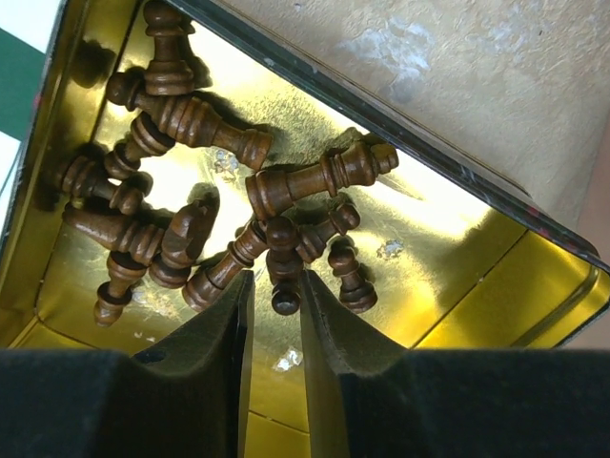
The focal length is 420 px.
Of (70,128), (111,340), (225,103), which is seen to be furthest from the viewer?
(111,340)

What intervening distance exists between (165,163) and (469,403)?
0.148 metres

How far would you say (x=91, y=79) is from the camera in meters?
0.124

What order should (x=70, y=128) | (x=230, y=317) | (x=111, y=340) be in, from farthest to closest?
(x=111, y=340)
(x=70, y=128)
(x=230, y=317)

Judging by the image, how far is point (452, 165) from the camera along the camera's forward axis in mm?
115

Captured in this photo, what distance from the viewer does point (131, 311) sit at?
0.191m

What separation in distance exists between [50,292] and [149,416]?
6.91 inches

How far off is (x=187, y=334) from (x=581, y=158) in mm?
163

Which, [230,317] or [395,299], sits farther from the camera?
[395,299]

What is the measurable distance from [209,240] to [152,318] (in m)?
0.053

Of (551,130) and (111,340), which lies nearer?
(551,130)

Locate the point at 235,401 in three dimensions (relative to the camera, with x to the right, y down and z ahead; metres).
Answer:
(-0.015, 0.038, 0.090)

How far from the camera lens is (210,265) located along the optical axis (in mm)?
179

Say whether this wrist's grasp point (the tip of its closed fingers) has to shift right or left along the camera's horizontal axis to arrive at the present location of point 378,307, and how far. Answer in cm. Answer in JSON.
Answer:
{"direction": "right", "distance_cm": 4.4}

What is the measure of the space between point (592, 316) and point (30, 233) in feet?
0.610

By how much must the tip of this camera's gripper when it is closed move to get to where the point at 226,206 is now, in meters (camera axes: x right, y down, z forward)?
(-0.022, -0.027, 0.018)

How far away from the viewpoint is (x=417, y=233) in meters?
0.175

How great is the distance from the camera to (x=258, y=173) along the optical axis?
152 mm

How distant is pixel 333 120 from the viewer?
0.153m

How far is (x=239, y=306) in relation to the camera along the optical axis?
4.12 inches

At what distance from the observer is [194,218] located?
6.08 inches

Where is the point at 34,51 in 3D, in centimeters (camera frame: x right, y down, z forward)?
(-9.6, -6.3, 14.1)

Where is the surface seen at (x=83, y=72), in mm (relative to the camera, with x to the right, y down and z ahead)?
(-64, -45, 115)

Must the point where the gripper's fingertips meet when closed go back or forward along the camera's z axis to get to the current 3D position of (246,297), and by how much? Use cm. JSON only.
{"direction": "back", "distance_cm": 3.4}

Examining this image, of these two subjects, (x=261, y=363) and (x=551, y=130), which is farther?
(x=261, y=363)

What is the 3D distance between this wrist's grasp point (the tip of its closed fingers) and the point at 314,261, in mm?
35

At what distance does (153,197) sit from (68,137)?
41 millimetres
